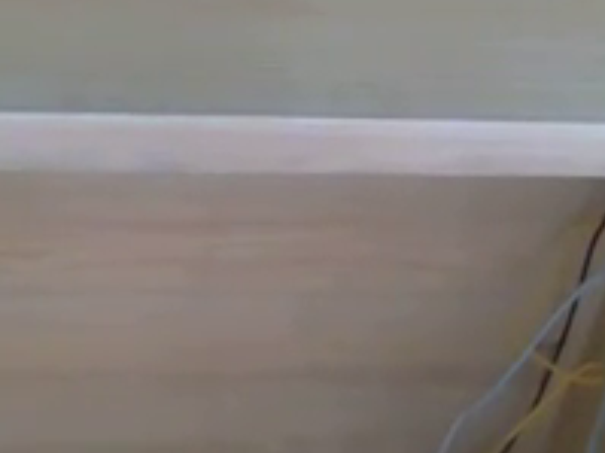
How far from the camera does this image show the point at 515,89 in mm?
303

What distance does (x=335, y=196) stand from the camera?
882 mm

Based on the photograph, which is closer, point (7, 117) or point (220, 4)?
point (7, 117)

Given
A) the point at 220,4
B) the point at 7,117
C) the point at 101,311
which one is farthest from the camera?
the point at 101,311

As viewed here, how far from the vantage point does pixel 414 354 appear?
1.014m

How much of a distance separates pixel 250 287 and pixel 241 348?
7.9 centimetres

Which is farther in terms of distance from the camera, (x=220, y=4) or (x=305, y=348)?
(x=305, y=348)

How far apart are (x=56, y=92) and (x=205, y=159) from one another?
47 mm

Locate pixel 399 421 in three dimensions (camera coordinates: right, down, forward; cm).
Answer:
(10.0, 20.8, 107.5)

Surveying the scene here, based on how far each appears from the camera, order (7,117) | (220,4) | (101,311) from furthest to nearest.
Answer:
(101,311)
(220,4)
(7,117)

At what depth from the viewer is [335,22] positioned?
0.323 metres

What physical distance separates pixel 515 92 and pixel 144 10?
11.9 centimetres

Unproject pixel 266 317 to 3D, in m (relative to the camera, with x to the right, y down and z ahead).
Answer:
(-0.037, 0.089, 0.959)

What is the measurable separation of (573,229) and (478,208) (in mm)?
96

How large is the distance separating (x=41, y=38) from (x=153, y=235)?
58.2 centimetres

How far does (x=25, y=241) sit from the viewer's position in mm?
856

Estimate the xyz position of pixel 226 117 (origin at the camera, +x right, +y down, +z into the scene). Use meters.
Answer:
(-0.022, -0.030, 0.279)

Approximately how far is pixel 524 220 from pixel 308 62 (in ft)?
2.140

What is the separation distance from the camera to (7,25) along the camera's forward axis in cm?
30.3

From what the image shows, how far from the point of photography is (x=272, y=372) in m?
1.005

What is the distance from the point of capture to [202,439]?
1.056m

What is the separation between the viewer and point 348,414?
105.8 cm

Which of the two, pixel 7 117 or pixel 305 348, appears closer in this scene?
pixel 7 117
